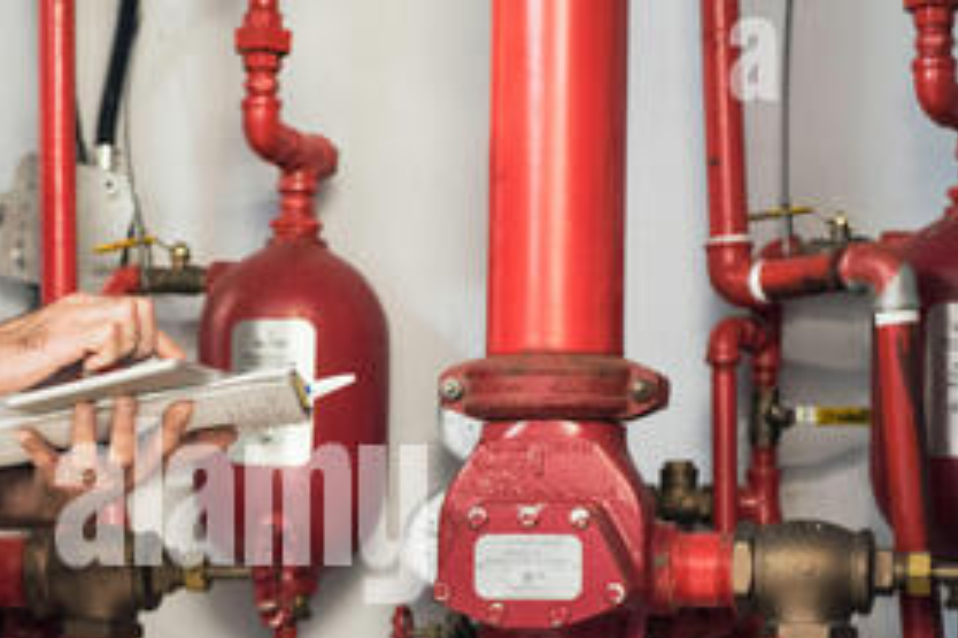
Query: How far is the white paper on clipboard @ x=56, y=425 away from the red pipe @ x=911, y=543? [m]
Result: About 0.80 meters.
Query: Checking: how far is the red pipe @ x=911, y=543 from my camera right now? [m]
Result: About 2.74 meters.
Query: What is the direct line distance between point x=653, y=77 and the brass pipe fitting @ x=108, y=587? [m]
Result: About 0.73 meters.
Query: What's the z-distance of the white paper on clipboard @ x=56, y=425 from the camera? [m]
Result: About 2.34 meters.
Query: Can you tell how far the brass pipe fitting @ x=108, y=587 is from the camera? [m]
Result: About 2.83 meters.
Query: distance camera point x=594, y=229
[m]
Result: About 2.70 meters.
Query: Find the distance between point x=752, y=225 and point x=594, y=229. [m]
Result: About 0.38 meters.
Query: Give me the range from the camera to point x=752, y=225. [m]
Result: About 3.04 meters.
